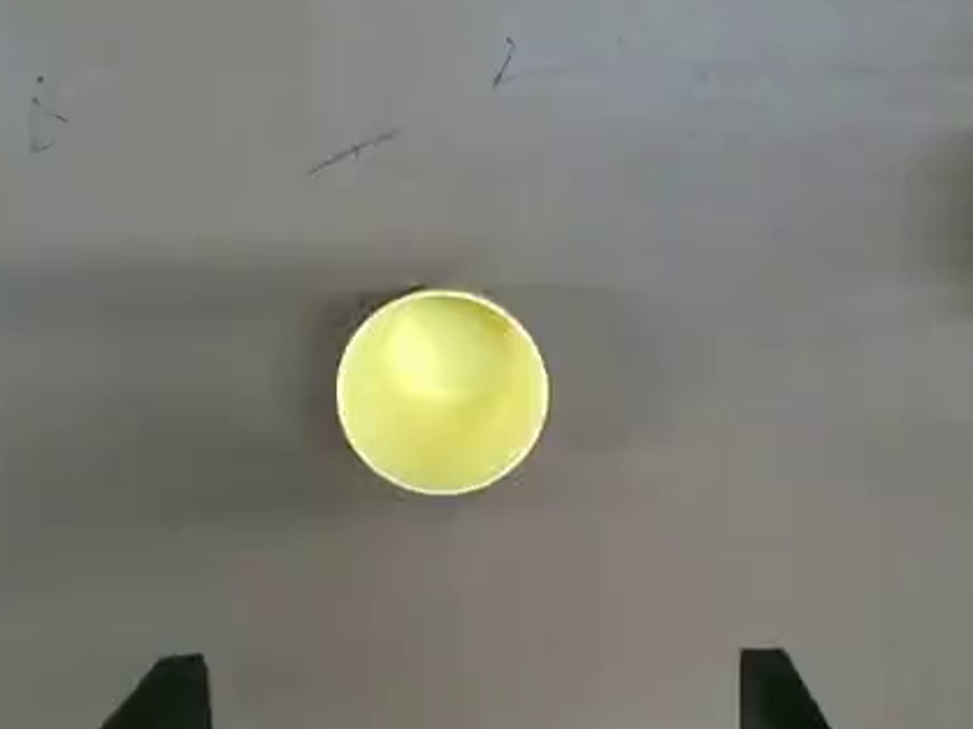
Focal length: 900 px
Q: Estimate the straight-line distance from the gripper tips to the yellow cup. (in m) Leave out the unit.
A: 0.231
